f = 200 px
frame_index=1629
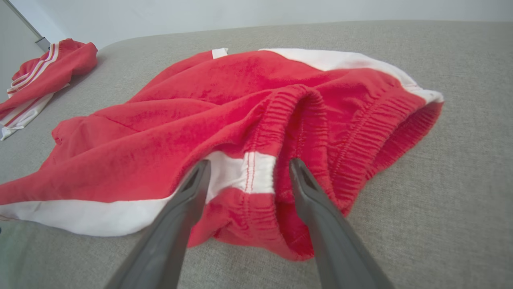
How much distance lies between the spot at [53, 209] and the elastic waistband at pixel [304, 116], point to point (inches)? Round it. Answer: My estimate is 9in.
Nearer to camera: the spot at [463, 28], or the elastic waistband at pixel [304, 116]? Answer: The elastic waistband at pixel [304, 116] is nearer.
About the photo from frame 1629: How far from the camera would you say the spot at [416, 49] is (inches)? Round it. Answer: 8in or so.
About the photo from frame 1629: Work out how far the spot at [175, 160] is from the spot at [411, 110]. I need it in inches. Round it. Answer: That's roughly 6in.
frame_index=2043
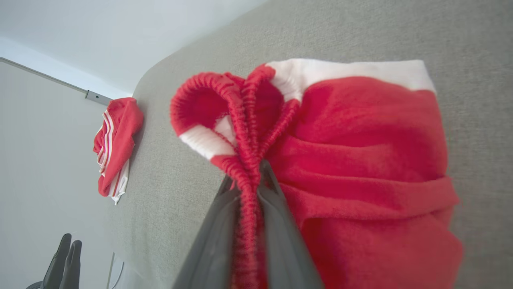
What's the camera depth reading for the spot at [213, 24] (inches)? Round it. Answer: 21in, roughly.
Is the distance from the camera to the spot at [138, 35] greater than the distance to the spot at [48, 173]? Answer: No.
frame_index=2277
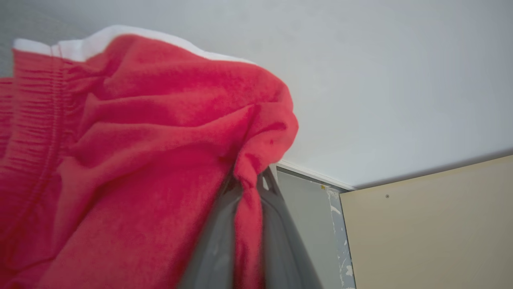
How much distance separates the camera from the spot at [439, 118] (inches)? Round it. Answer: Roughly 17in from the viewpoint.
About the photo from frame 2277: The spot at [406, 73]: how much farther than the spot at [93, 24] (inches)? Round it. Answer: It's 3in deeper.
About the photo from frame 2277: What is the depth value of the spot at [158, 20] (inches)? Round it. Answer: The depth is 10in.
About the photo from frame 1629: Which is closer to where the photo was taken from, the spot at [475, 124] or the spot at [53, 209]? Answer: The spot at [475, 124] is the nearer one.
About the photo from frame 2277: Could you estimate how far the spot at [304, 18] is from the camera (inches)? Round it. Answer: 10in, roughly.
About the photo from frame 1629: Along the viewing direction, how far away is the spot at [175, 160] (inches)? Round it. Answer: Somewhere near 6in.
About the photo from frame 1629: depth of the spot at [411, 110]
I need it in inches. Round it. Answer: Somewhere near 4in.
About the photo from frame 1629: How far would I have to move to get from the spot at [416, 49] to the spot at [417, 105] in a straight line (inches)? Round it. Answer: Around 6in, point to point.
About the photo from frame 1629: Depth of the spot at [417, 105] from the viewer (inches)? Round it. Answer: Estimated at 4in.
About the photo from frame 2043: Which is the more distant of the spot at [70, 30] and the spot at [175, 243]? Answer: the spot at [70, 30]
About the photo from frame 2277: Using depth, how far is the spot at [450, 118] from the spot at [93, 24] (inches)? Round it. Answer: Around 26in, point to point.
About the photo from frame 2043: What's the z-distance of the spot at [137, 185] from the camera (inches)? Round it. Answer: 15in or so.
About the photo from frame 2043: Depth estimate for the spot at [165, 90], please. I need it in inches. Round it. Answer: I'd estimate 16in.
